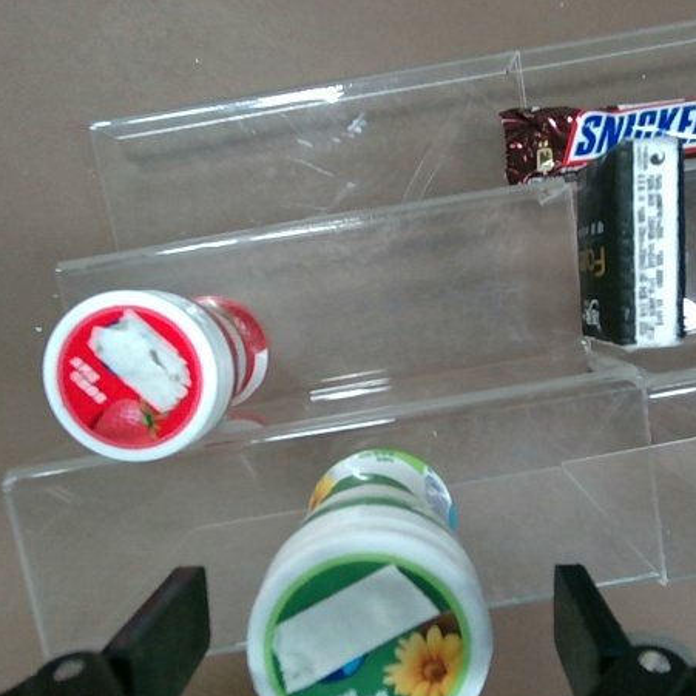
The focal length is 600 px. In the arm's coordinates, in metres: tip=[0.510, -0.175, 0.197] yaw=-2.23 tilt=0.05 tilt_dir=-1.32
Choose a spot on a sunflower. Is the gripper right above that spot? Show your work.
Sunflower: at (371, 635)
Where the gripper would land: (383, 572)
Offset right in the image ≈ -0.002 m
Offset up in the image ≈ -0.003 m
Image right, in the arm's axes = (cos(yaw), sin(yaw)) = (cos(-2.23), sin(-2.23)) = (-0.612, -0.790)
Image up, in the arm's axes = (-sin(yaw), cos(yaw)) = (0.790, -0.612)
Move = offset right * image right + offset up * image up = -0.002 * (-0.612, -0.790) + (-0.003) * (0.790, -0.612) = (-0.001, 0.003) m
Goal = tip + move = (0.510, -0.175) + (-0.001, 0.003) = (0.509, -0.172) m
Distance to move = sqrt((-0.001)^2 + 0.003^2) = 0.003 m
Lined up (within 0.02 m)? 0.003 < 0.02, so yes
